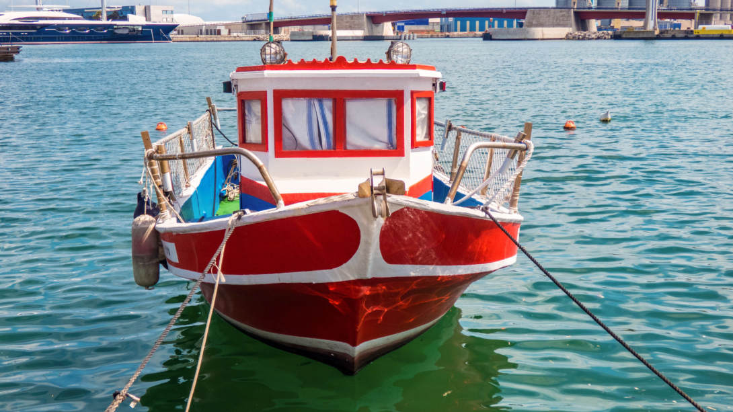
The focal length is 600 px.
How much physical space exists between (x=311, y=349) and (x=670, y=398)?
358cm

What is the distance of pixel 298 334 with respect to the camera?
6.24m

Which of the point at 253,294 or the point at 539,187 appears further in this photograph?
the point at 539,187

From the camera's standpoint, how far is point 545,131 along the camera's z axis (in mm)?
21766

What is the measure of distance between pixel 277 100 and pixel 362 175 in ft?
4.14

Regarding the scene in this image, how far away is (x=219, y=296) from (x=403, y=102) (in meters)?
2.96

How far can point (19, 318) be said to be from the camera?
7.52 meters

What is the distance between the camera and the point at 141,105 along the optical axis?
3133 cm

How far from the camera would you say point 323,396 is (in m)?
6.05

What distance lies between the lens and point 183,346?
705 centimetres

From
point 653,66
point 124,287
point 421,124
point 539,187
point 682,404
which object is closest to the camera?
point 682,404

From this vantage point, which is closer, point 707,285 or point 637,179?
point 707,285

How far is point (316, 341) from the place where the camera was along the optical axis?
617 cm

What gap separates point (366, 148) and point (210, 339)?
2.94 m

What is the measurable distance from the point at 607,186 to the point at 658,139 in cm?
704

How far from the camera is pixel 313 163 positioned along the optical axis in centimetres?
677

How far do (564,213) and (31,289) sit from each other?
9158mm

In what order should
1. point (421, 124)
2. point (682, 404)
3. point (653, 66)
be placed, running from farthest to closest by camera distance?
point (653, 66) → point (421, 124) → point (682, 404)

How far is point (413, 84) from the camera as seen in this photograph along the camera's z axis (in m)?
6.89

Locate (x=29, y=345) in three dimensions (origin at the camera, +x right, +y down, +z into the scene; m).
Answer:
(-3.86, 1.59, 6.91)

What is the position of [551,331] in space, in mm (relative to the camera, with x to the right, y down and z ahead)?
(2194, 1494, 7172)

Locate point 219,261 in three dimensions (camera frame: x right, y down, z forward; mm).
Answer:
(-1385, 520, 5688)

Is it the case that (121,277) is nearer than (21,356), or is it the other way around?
(21,356)
